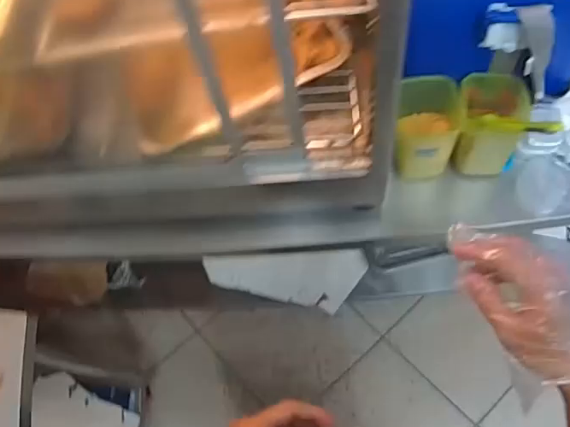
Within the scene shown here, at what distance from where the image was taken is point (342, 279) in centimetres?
139.4

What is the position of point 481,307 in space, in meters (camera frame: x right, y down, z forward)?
(0.156, 0.078, 0.397)

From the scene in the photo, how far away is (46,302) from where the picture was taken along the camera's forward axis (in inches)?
56.76

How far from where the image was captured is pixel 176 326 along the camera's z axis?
1566 millimetres

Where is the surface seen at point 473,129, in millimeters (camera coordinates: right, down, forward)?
(259, -112, 683)

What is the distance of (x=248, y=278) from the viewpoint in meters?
1.40

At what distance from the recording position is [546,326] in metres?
0.36

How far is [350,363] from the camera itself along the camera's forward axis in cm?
146.4

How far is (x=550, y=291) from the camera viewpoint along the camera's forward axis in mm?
371

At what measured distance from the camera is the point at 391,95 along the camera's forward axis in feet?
1.72

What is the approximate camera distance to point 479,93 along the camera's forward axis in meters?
0.71
